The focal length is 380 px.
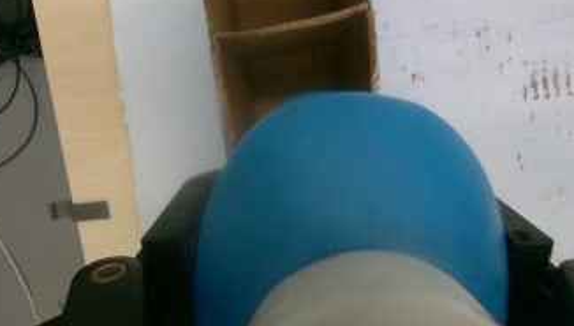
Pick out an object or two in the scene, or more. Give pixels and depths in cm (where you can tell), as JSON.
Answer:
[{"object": "box", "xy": [296, 48]}, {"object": "bottle", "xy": [349, 217], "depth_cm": 6.8}]

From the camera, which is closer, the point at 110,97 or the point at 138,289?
the point at 138,289

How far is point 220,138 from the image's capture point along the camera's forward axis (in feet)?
1.36

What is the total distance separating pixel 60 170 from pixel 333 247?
1.27 m

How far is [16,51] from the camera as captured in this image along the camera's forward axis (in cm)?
108.9

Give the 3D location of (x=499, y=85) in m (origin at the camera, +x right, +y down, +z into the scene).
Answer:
(0.225, -0.082, 0.402)

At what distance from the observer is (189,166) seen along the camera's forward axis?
1.385 ft

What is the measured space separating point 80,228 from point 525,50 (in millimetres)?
537

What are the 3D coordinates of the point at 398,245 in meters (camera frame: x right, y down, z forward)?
(0.020, 0.015, 0.067)

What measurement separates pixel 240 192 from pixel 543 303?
0.06m

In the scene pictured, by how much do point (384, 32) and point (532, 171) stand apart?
223 mm

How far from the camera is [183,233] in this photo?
3.08 inches

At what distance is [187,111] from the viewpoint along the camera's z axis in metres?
0.41

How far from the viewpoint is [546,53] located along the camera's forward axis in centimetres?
39.8

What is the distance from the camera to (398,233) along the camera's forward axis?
6.8cm

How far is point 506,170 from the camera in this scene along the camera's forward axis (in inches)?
16.35

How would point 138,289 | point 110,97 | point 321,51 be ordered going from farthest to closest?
point 110,97 → point 321,51 → point 138,289

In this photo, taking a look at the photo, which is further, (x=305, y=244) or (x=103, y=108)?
(x=103, y=108)
